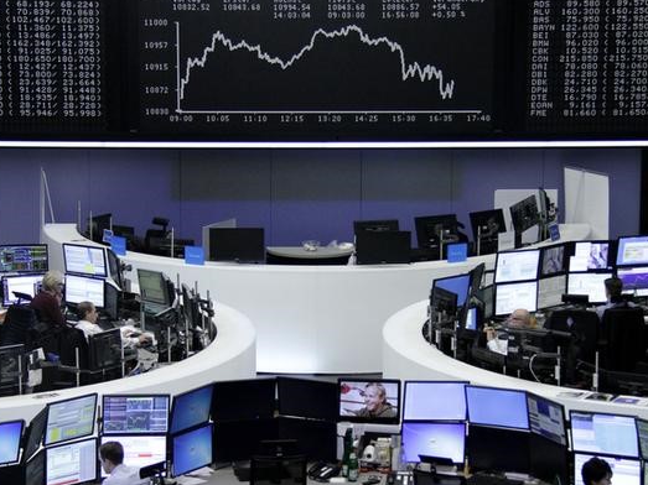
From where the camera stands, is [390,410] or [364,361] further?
[364,361]

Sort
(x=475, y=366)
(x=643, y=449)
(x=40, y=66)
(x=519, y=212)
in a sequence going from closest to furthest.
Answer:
1. (x=643, y=449)
2. (x=475, y=366)
3. (x=40, y=66)
4. (x=519, y=212)

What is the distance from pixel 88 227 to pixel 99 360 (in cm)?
613

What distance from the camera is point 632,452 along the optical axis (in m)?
7.29

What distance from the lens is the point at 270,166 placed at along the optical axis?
16295mm

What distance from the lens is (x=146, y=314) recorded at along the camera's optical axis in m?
11.2

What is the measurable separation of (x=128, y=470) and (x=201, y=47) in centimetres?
519

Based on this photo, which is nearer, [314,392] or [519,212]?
[314,392]

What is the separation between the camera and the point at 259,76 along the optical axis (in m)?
11.5

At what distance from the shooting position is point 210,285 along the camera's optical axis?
12.4 metres

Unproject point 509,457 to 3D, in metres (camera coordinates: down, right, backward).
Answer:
(1.33, 1.15, -7.96)

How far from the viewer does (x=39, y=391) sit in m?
9.67

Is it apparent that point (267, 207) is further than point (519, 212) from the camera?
Yes

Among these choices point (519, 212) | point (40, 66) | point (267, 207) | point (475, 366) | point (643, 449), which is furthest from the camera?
point (267, 207)

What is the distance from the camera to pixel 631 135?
11473 mm

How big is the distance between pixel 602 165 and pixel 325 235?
364 centimetres

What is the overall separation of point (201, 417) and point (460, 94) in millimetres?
4679

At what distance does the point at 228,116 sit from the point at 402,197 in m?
5.15

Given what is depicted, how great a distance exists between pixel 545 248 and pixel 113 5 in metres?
4.42

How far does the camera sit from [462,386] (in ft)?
26.4

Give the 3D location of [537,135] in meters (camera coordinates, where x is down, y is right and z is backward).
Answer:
(-0.96, 1.91, -11.53)

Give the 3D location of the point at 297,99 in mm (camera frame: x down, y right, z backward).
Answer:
(-1285, -234, -11560)

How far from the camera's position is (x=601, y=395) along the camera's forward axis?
8.00m
